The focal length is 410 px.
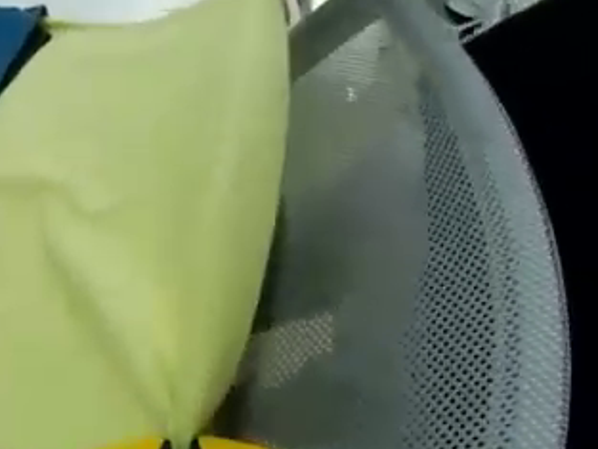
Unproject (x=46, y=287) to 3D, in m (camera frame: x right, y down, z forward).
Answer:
(-0.135, 0.033, 0.187)

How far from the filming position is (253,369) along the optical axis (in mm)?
232

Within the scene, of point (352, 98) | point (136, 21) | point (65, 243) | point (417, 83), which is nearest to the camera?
point (65, 243)

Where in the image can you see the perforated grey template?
(413, 256)

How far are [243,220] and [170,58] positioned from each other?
0.135 metres

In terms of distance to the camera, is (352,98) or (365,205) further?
(352,98)

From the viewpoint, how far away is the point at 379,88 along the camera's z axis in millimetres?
277

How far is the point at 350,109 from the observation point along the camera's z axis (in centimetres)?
29.1

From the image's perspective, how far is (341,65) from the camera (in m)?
0.315

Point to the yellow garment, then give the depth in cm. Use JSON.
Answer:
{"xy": [98, 237], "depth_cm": 19.7}

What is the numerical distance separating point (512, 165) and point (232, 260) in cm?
15.0

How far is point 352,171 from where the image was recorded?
0.874ft

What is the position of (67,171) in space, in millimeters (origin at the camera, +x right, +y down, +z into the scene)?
(-139, -35, 219)

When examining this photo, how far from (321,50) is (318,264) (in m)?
0.196

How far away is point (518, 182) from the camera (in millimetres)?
183

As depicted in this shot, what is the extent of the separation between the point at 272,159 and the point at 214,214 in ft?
0.131

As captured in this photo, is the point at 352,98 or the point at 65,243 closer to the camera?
the point at 65,243

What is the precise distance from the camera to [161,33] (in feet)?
0.826

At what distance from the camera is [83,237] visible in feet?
0.643

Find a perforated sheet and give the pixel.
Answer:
[413,295]
